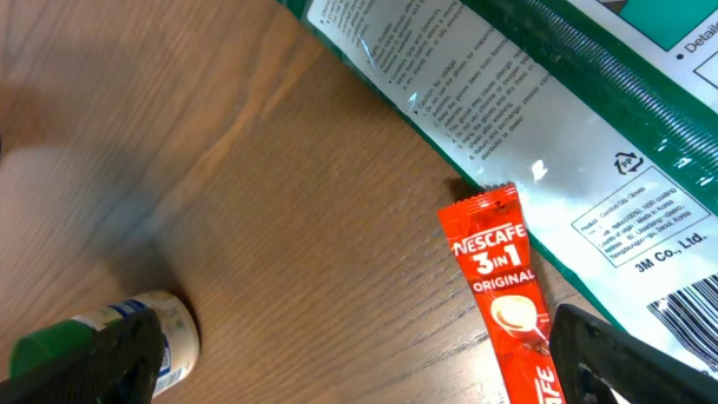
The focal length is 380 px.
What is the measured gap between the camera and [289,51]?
21.0 centimetres

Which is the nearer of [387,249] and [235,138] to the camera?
[387,249]

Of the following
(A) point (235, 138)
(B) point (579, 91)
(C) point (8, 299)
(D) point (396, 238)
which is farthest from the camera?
(C) point (8, 299)

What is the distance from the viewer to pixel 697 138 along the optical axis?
117 millimetres

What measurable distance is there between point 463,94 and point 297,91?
0.094 metres

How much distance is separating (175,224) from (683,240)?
27.3 cm

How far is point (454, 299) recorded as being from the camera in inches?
7.24

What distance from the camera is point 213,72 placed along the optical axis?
235mm

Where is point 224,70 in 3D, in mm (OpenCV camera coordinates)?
(-82, -81, 231)

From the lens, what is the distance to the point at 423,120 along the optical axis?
0.563 feet

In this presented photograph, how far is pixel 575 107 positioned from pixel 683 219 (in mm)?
50

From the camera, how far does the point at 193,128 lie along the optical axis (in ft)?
0.811

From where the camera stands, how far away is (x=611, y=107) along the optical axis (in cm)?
13.0

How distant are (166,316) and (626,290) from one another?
260 millimetres

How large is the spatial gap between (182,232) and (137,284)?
0.230ft

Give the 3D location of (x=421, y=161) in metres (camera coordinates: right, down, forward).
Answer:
(0.030, -0.019, 0.184)

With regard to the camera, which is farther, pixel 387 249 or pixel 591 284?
pixel 387 249

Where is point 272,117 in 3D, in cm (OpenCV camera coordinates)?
(-5.0, -4.9, 21.9)

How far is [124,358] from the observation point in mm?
78

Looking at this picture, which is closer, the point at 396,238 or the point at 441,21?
the point at 441,21

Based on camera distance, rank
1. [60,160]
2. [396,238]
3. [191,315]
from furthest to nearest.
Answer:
[60,160]
[191,315]
[396,238]

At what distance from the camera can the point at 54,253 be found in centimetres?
33.9

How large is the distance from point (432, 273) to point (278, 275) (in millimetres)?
94
